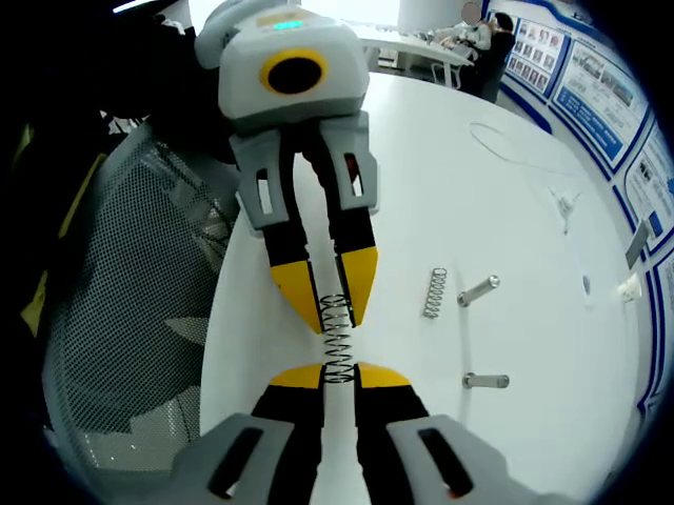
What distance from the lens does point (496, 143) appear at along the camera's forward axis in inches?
14.05

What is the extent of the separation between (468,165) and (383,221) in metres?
0.210

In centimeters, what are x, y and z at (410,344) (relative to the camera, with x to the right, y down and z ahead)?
(6.4, 7.8, 18.9)

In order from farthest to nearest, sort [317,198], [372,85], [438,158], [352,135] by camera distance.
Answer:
[372,85] → [438,158] → [317,198] → [352,135]

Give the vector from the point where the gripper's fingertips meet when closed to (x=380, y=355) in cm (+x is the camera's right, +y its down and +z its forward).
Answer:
(3.2, 2.3, 5.8)

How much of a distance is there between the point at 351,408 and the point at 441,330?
4.43 inches

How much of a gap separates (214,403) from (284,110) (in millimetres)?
242

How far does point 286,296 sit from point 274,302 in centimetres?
9.3

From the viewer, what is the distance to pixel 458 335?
191 mm

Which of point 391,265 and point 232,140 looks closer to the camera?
point 232,140

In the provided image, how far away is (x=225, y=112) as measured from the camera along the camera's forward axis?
0.080 metres

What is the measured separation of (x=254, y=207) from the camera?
0.112 m

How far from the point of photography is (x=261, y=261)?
0.727ft

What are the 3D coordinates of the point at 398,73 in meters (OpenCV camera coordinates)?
(0.785, -2.548, 2.142)

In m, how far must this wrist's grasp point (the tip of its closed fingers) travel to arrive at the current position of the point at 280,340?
0.086

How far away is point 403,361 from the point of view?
18.1 centimetres

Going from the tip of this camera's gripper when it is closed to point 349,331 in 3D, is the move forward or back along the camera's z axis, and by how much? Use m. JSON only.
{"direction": "forward", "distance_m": 0.068}

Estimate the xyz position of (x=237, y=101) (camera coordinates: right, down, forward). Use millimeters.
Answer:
(-48, -73, 75)

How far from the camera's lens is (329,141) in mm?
113

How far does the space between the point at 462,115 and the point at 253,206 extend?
56.4 cm

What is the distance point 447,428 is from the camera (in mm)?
46

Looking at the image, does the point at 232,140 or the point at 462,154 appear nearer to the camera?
the point at 232,140

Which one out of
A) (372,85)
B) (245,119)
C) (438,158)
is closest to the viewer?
(245,119)

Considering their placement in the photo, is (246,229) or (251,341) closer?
(251,341)

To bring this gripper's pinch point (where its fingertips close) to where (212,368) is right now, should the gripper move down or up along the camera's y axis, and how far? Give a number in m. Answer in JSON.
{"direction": "down", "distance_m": 0.044}

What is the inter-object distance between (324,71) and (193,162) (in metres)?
0.214

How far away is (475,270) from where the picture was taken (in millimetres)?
222
